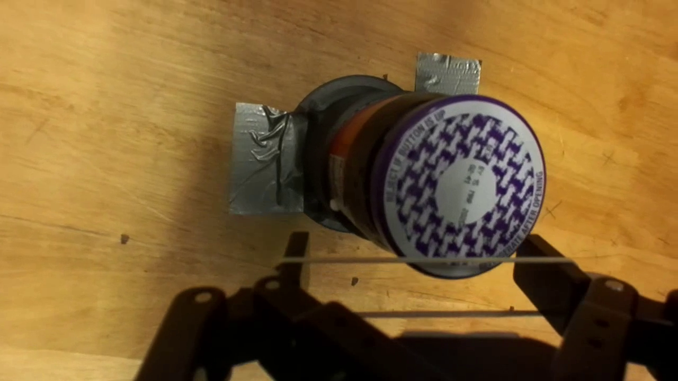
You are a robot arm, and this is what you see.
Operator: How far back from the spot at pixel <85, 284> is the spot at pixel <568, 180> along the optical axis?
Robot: 0.069 metres.
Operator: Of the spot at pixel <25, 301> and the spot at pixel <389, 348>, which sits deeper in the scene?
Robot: The spot at pixel <25, 301>.
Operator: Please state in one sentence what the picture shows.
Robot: The picture shows a jar with a purple and white patterned lid standing on a dark round base on a wooden surface, with a black gripper in the foreground.
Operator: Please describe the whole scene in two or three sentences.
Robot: A jar with a purple and white lid is viewed from above, standing on a dark round base that is held to a light wooden surface with pieces of silver tape. The dark fingers of a gripper extend into view along the lower edge, with thin pale bands stretched between them. The wooden surface bears several small dark marks.
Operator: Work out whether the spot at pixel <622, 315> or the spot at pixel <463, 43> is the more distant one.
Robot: The spot at pixel <463, 43>.
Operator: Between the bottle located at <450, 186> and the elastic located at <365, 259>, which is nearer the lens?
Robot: The bottle.
